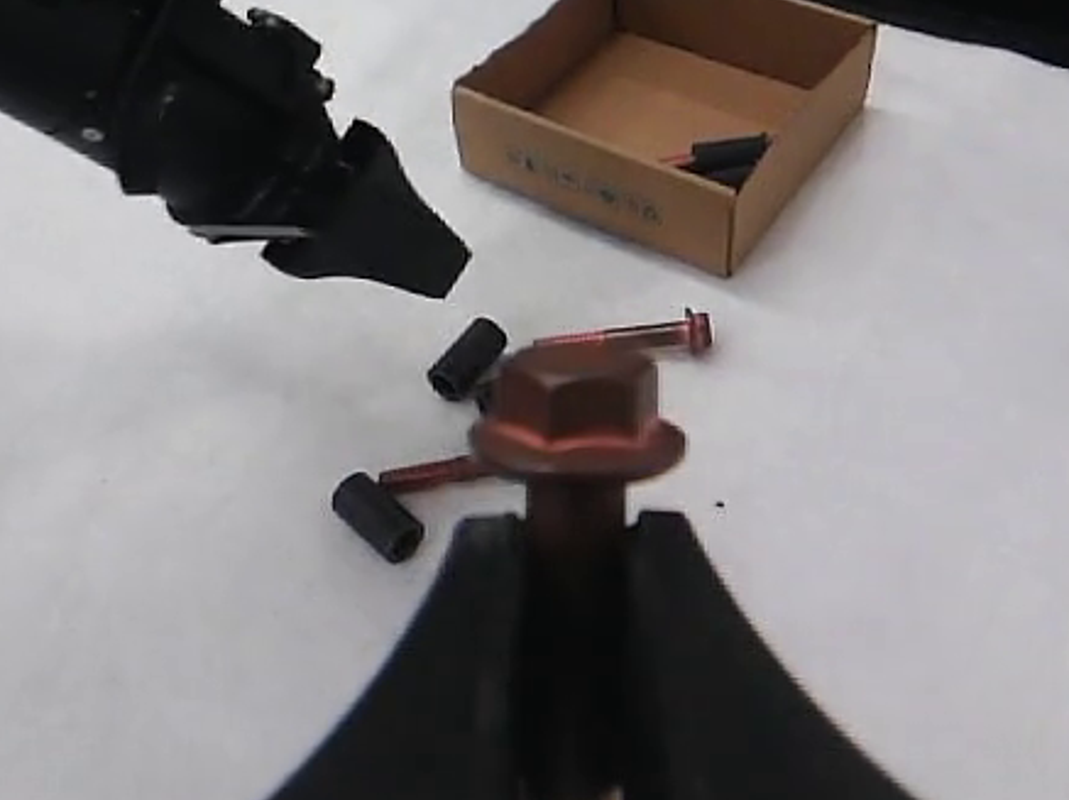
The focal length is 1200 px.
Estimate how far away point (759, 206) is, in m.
0.528
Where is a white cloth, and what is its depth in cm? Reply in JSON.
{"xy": [1006, 485], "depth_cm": 45.2}
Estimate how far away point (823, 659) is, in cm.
40.7
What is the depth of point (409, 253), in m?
0.422
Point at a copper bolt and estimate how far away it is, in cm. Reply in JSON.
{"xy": [691, 333], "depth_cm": 49.2}
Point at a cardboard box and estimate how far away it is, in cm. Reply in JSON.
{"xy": [659, 57], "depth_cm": 65.1}
